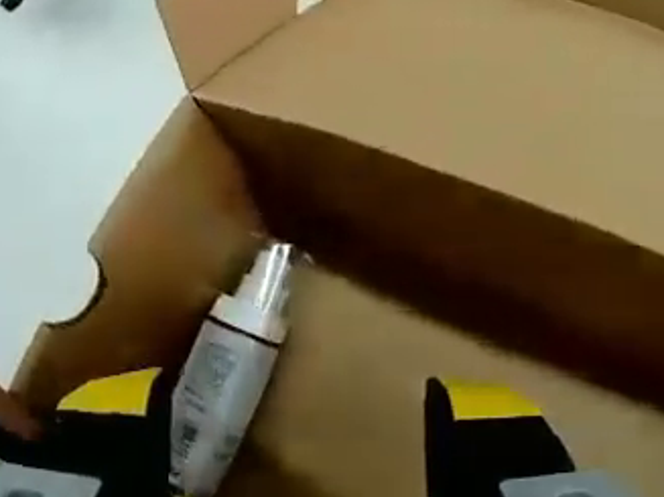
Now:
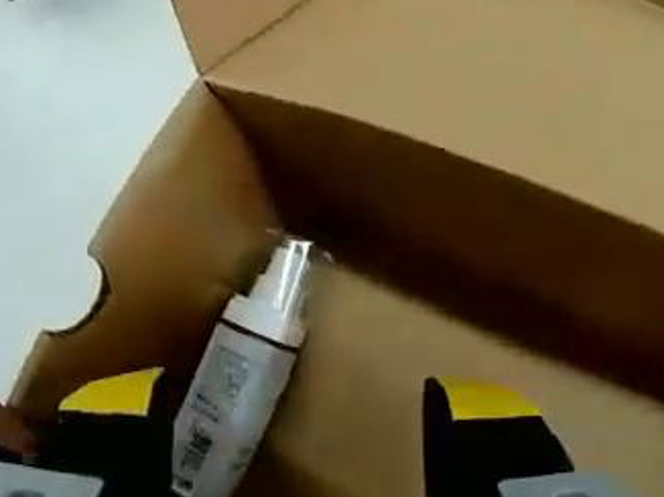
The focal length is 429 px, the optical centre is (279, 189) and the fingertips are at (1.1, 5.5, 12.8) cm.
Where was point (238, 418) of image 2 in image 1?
[223, 408]
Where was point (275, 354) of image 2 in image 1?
[258, 349]
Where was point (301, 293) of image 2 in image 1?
[282, 292]
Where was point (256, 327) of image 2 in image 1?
[241, 324]
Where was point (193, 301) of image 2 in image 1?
[183, 300]
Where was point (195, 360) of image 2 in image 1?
[184, 354]
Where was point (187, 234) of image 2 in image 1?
[179, 238]
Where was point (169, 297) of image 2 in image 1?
[162, 296]
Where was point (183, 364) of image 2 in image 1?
[176, 360]
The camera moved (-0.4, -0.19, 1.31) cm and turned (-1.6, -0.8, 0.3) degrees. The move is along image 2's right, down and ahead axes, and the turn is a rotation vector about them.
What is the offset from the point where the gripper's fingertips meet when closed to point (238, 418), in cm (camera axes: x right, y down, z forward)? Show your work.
Match in image 1: (223, 408)
Lens distortion: noticeable, but triangulation still works here
With the camera's turn undone = (223, 408) rotated by (1.6, 0.8, -0.3) degrees = (231, 393)
Parallax in y = 393 - 418 = -25 px
Pixels from centre = 393 - 189 = 204 px
Depth = (focal length × move down - pixels from centre × move ahead) / parallax = (429 × (-0.19) - 204 × 1.31) / (-25) = (-81.51 - 267.24) / (-25) = -348.75 / (-25) = 13.9 cm
Right of the camera ≈ -1.5 cm
Down from the camera ≈ 8.3 cm
Offset = (right, down, depth) - fingertips = (-1.5, 8.3, 13.9) - (1.1, 5.5, 12.8) = (-2.6, 2.8, 1.1) cm
If I closed now, would that point be between the fingertips? no
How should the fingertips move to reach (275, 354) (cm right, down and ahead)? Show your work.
Match in image 1: (258, 349)
Lens distortion: small
With the camera's turn undone = (258, 349) rotated by (1.6, 0.8, -0.3) degrees = (265, 335)
Parallax in y = 335 - 354 = -19 px
Pixels from centre = 335 - 189 = 146 px
Depth = (focal length × move down - pixels from centre × move ahead) / parallax = (429 × (-0.19) - 146 × 1.31) / (-19) = (-81.51 - 191.26) / (-19) = -272.77 / (-19) = 14.4 cm
Right of the camera ≈ -0.1 cm
Down from the camera ≈ 5.8 cm
Offset = (right, down, depth) - fingertips = (-0.1, 5.8, 14.4) - (1.1, 5.5, 12.8) = (-1.2, 0.3, 1.6) cm
If I closed now, would that point be between the fingertips? no
